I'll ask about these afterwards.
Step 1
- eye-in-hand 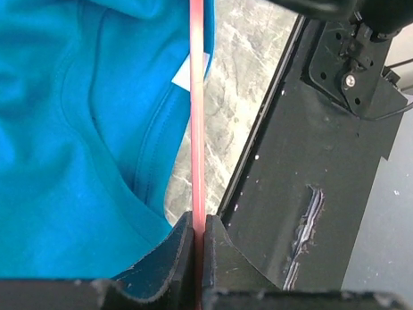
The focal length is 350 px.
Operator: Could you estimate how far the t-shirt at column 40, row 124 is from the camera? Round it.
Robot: about 17 centimeters
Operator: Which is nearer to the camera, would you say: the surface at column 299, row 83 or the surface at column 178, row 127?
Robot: the surface at column 178, row 127
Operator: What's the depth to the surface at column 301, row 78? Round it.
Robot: about 29 centimeters
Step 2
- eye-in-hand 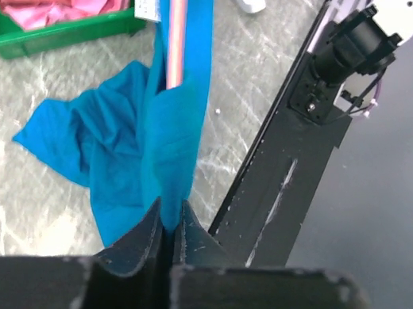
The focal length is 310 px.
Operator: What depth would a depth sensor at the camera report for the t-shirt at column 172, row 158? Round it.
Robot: about 10 centimeters
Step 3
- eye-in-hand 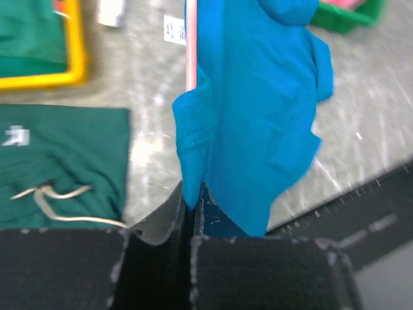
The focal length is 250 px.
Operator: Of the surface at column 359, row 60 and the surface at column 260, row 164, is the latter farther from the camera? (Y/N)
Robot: N
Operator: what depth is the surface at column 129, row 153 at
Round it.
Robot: about 39 centimeters
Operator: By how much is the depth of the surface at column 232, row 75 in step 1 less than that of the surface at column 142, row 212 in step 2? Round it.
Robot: 15 centimeters
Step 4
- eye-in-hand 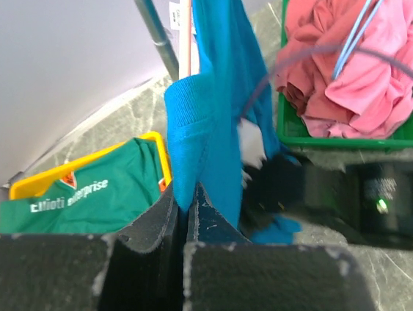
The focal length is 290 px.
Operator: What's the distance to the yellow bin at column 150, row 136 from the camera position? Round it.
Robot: about 60 centimeters
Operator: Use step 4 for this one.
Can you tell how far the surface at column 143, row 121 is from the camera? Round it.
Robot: about 69 centimeters
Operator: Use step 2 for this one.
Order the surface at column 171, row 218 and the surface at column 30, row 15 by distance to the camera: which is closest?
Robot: the surface at column 171, row 218
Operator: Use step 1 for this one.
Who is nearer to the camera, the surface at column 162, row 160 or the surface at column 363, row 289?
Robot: the surface at column 162, row 160
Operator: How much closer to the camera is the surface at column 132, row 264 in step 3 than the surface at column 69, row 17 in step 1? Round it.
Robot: 14 centimeters
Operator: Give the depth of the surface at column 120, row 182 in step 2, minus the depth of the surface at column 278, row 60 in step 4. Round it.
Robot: -15 centimeters
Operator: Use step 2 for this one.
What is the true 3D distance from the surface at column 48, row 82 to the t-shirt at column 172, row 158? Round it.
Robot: about 42 centimeters
